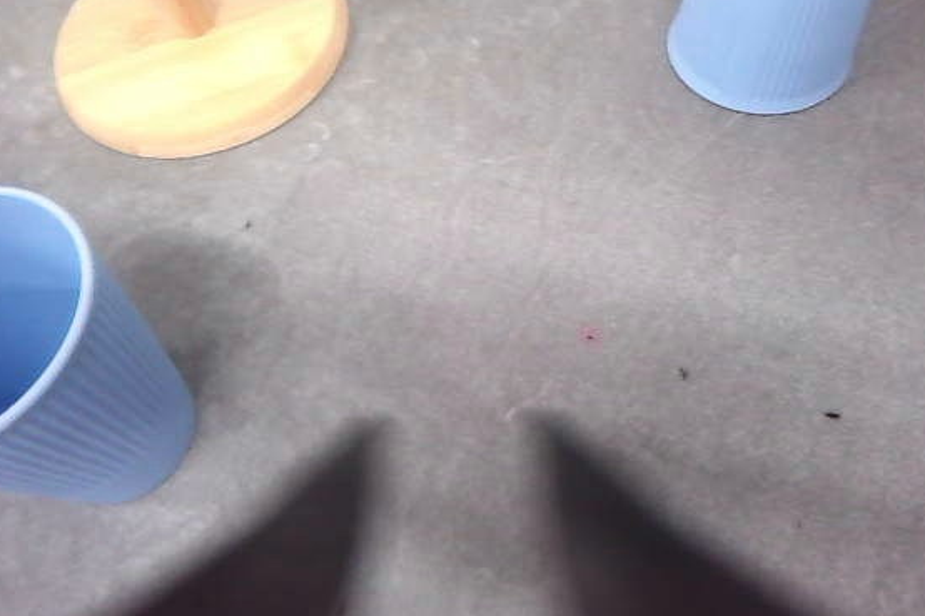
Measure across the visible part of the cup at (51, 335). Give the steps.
True size ≈ 8.9 cm
Edges: (51, 202), (51, 494)
Size in the image = 494 - 202 = 292 px
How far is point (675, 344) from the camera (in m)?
0.292
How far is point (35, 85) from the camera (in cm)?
39.1
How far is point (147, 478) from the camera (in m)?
0.272
